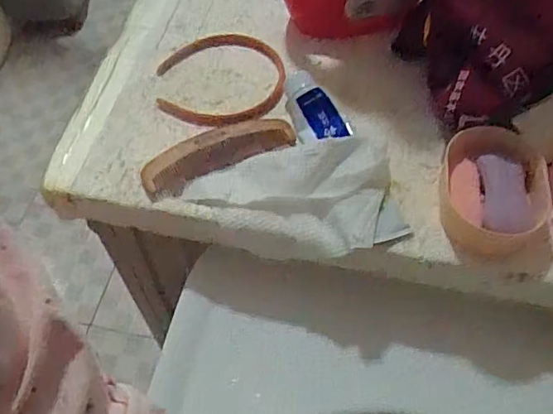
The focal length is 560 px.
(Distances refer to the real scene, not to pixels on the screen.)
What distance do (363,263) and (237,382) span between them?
16.1cm

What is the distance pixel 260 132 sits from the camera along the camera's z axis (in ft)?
1.825

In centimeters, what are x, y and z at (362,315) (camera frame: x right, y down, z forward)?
(8.1, 10.2, 53.4)

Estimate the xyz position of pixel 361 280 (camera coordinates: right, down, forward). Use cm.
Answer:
(7.9, 6.8, 52.5)

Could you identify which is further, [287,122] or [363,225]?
[287,122]

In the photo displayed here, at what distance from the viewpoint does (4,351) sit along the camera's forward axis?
255mm

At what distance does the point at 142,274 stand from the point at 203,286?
0.741ft

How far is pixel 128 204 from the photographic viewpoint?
1.726 feet

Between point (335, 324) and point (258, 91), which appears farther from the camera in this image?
point (258, 91)

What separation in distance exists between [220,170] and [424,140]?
0.201m

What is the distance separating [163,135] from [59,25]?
1.874 m

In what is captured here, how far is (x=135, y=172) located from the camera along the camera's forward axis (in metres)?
0.545

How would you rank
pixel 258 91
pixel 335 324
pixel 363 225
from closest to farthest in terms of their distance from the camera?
pixel 363 225, pixel 335 324, pixel 258 91

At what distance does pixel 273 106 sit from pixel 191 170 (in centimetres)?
11.8

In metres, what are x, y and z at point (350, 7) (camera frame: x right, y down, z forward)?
(0.084, -0.225, 0.636)

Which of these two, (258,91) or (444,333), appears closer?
(444,333)

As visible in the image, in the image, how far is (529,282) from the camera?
0.491m

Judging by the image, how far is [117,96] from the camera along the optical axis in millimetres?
606

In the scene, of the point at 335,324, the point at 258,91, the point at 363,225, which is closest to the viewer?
the point at 363,225

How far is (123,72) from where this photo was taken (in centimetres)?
62.7

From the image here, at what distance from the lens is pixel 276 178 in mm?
519

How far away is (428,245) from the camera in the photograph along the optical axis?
499mm

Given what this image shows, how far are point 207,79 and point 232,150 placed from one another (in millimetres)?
114
